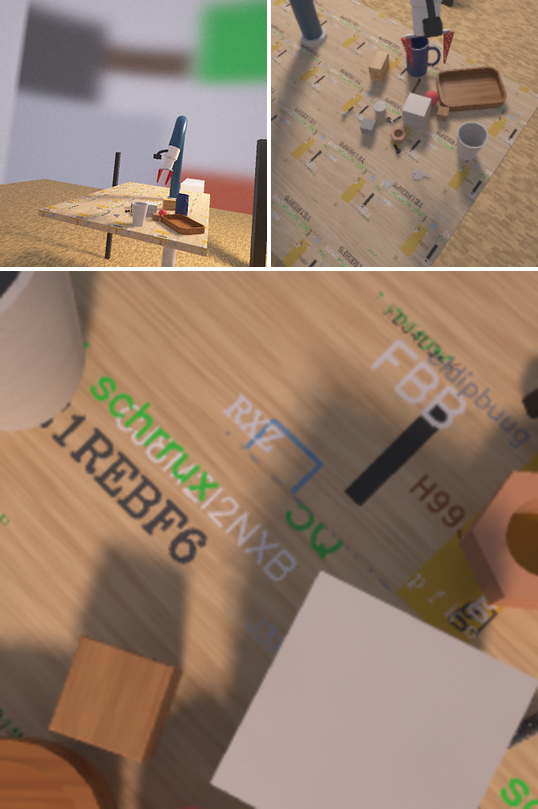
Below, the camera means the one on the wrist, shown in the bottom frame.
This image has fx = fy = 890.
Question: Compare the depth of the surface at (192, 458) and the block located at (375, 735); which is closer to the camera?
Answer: the block located at (375, 735)

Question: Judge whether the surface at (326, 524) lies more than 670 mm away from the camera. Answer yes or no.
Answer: no

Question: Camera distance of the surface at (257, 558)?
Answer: 292 mm

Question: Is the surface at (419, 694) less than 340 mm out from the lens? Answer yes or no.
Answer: yes

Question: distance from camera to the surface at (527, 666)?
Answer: 286 mm

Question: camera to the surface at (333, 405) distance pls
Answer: 302 mm

